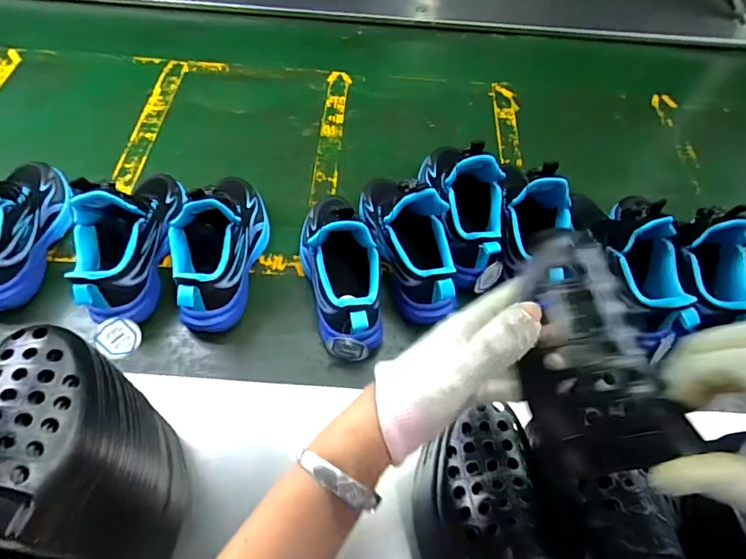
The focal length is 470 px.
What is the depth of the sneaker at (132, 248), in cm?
59.2
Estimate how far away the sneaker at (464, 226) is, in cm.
63.8
